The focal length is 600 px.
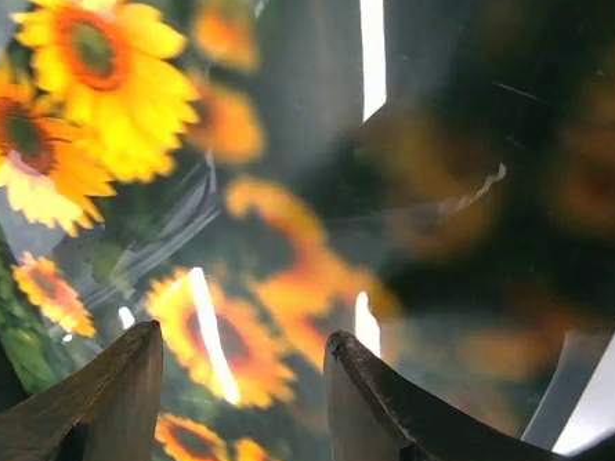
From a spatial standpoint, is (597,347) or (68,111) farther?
(68,111)

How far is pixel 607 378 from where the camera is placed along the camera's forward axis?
12.6 cm

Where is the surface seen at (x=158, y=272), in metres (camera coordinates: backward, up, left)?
(-0.188, -0.014, 0.048)

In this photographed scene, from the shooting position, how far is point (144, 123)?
6.14 inches

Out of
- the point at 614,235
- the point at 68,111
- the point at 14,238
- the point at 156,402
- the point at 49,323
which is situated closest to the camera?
the point at 614,235

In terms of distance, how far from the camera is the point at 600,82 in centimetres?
9.9

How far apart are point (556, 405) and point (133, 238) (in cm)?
12.6

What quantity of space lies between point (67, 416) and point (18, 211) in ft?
0.50

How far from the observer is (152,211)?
17.3cm

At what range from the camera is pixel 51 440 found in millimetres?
73

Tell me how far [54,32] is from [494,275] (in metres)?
0.12

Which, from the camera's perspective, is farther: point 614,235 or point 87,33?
point 87,33

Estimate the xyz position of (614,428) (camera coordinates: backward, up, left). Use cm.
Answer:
(-13.2, -4.3, -6.6)

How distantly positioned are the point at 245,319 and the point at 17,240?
111 millimetres

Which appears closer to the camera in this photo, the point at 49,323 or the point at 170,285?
the point at 170,285

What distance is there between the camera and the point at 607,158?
104mm

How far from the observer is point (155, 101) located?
15.0cm

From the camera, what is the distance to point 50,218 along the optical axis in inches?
8.07

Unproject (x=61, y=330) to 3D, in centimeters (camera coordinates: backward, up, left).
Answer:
(-24.9, -4.4, 10.7)

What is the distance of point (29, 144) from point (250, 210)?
86 millimetres

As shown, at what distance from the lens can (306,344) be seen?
169mm

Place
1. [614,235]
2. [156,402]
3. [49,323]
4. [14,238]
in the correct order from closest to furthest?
[614,235]
[156,402]
[14,238]
[49,323]

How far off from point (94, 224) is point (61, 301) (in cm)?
6.0
